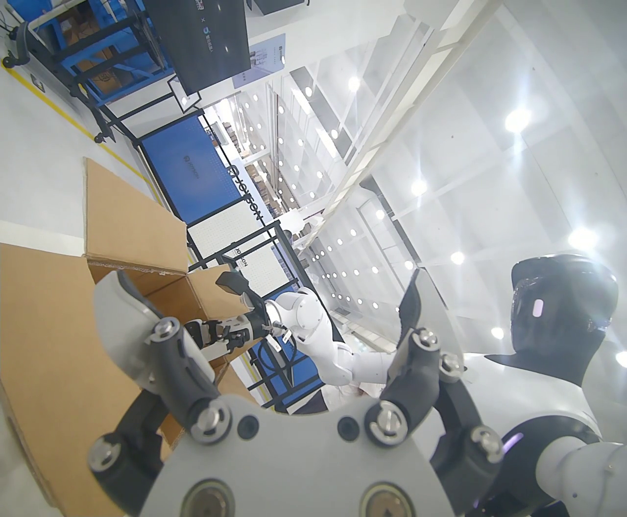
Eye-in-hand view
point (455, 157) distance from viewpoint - 416 cm
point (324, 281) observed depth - 694 cm
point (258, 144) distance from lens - 588 cm
